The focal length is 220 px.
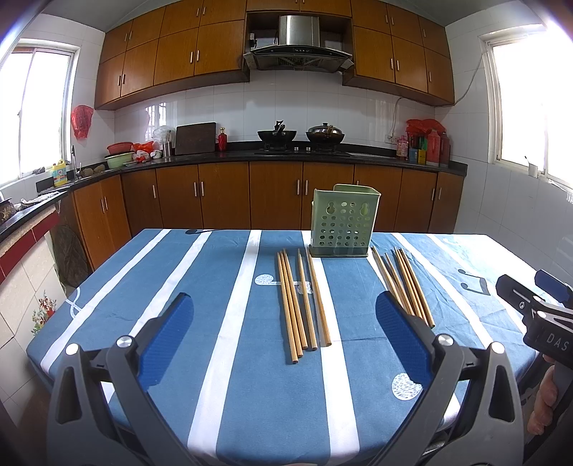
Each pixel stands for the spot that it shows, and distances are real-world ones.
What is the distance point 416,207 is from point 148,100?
2884 mm

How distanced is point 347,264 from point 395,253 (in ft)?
0.445

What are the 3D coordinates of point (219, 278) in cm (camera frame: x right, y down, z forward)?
(-12.1, 8.1, 38.3)

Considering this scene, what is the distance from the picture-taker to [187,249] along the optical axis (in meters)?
0.478

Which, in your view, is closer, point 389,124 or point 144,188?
point 144,188

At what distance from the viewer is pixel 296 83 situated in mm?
1744

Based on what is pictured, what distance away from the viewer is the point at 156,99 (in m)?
1.718

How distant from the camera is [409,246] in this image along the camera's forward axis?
1.687 ft

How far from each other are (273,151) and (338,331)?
1.572m

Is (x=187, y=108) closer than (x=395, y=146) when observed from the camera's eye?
Yes

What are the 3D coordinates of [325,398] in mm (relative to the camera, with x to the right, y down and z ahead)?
(42, 174, 182)

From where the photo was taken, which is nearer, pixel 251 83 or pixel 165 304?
pixel 165 304

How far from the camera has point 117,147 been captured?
159.6cm

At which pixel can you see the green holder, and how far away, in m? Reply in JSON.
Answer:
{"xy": [342, 220], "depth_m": 0.431}

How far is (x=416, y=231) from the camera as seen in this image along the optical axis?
172.9 cm

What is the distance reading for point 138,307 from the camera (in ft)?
0.935

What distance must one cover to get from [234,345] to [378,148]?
2.253 metres

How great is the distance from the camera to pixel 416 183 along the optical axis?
1.556 m
